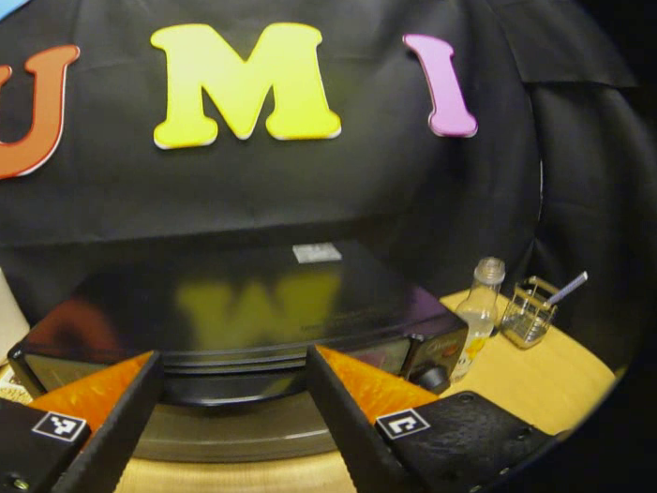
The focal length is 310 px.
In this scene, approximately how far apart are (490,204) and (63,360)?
2.856ft

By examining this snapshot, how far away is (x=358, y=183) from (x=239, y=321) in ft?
1.44

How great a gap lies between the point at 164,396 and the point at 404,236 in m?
0.58

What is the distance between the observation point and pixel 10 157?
27.9 cm

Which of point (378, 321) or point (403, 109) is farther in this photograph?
point (403, 109)

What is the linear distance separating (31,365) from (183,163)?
0.42 metres

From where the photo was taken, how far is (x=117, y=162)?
0.39 m

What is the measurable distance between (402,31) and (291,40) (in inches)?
11.45

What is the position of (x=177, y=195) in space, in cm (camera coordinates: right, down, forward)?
(-24.9, -9.8, 44.6)

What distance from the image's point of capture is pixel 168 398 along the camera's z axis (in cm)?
12.1

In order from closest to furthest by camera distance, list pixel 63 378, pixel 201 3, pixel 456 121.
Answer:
1. pixel 63 378
2. pixel 201 3
3. pixel 456 121

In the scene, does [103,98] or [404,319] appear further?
[103,98]

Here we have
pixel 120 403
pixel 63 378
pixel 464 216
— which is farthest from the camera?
pixel 464 216

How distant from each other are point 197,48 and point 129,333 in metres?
0.53

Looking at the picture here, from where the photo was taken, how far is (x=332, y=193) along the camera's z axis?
549mm

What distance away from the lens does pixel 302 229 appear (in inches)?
21.37

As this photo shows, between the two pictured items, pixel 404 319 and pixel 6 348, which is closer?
pixel 404 319

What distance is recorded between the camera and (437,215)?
0.65m

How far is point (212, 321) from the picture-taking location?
0.18 m

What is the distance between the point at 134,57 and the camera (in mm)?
344

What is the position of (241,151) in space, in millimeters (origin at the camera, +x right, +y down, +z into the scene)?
(-142, -185, 471)

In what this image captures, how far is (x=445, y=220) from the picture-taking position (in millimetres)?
668

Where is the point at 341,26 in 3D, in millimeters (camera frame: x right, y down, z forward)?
(76, -511, 472)
